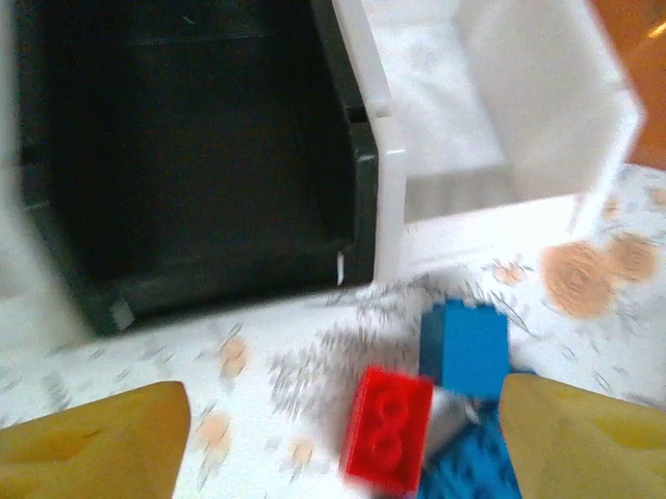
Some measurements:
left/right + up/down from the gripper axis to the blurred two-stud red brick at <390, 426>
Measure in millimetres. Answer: Right 22 mm and down 76 mm
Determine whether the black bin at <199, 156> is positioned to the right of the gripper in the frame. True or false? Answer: False
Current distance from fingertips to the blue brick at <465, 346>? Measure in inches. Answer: 4.1 in
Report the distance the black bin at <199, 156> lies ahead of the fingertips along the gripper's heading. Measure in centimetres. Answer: 14.9 cm
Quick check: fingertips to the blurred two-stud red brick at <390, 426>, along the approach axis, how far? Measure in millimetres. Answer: 57 mm
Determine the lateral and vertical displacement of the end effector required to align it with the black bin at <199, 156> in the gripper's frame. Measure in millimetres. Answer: Left 76 mm and up 22 mm
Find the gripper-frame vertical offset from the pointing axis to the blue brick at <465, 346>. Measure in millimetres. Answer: Down 46 mm
